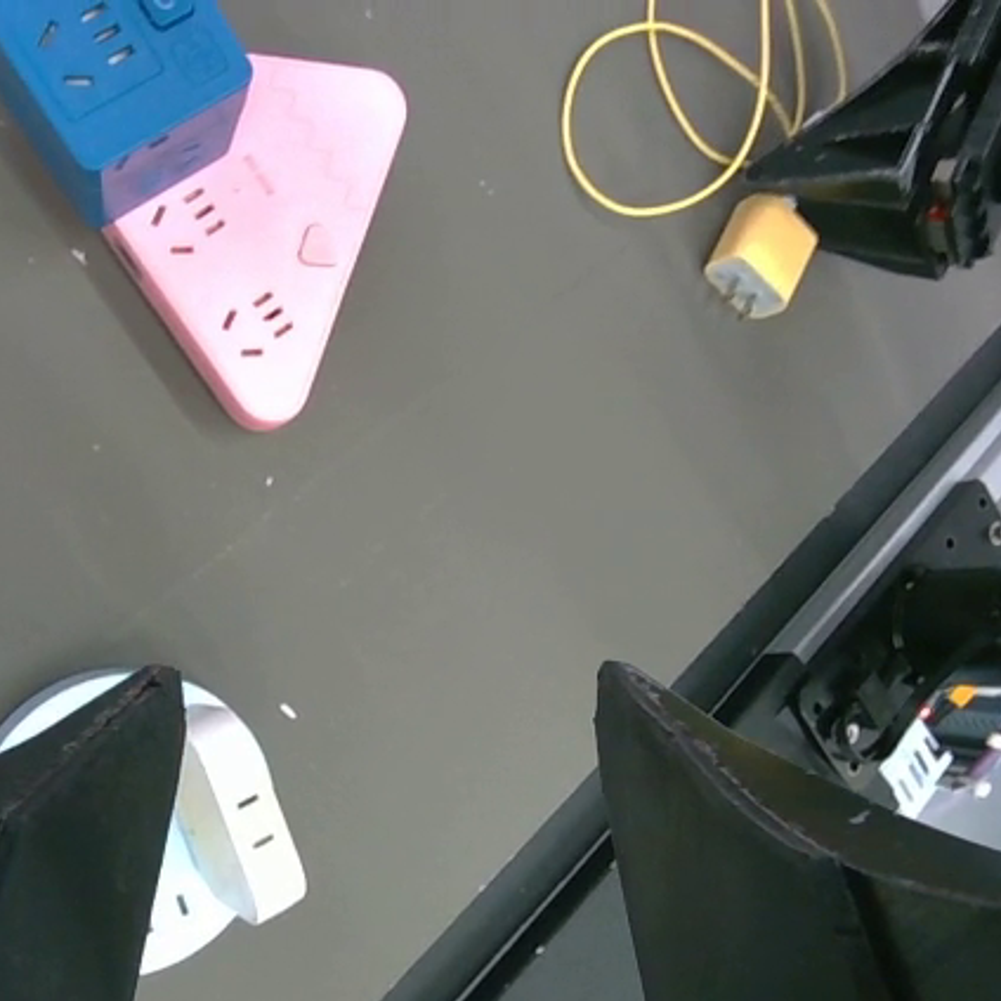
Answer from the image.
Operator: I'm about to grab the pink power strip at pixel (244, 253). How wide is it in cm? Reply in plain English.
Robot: That'd be about 7.0 cm.
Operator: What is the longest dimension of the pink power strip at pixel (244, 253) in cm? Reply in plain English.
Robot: I'd guess 11.1 cm.
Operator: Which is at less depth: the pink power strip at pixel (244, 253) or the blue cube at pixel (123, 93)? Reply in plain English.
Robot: The blue cube, by the look of it.
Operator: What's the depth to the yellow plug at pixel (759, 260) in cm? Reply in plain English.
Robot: It's roughly 44.4 cm from the lens.
